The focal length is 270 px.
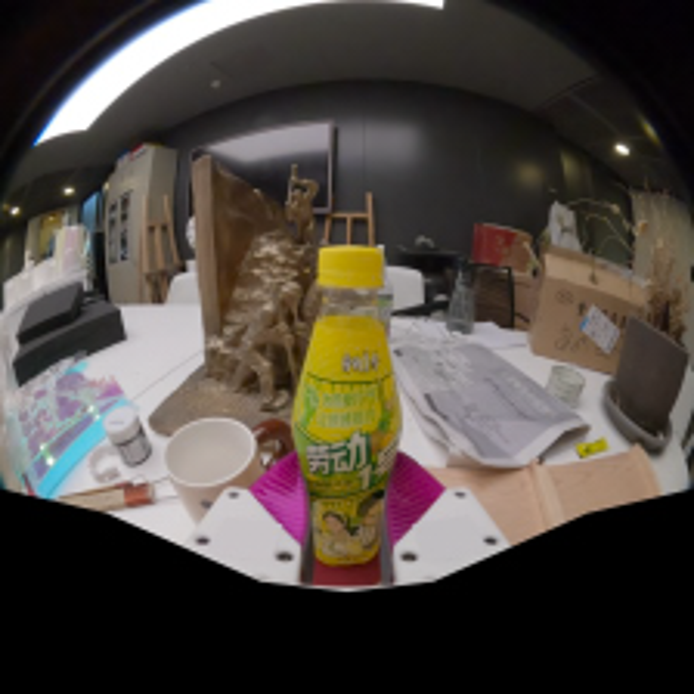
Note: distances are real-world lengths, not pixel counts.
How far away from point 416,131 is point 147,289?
2902 millimetres

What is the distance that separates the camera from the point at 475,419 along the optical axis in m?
0.361

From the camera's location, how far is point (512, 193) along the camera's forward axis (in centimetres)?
179.4

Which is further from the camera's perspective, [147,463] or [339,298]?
[147,463]

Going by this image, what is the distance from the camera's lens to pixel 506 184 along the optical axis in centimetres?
177.4

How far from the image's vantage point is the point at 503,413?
364 millimetres

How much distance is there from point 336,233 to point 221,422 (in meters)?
2.204

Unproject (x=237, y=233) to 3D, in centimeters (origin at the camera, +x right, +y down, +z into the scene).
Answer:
(-19.3, -19.6, 41.7)

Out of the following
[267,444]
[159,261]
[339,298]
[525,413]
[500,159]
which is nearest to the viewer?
[339,298]

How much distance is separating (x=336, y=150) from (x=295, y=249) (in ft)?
6.987

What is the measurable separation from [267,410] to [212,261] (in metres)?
0.234

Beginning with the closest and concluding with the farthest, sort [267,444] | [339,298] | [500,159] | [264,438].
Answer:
[339,298]
[264,438]
[267,444]
[500,159]

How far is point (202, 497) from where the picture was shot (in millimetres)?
152

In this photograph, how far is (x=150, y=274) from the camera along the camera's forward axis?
2041mm

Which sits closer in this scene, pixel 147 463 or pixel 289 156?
pixel 147 463

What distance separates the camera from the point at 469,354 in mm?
568

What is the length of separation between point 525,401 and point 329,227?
6.994 feet

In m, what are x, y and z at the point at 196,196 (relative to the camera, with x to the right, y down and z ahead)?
(-0.230, -0.228, 0.318)

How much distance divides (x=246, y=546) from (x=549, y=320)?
761 mm

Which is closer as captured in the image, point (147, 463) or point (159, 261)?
point (147, 463)

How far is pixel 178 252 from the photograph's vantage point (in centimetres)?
241.5

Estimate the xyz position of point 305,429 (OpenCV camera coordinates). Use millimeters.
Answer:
(-18, 35, 111)

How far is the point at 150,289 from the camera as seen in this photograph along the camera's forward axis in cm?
210.4
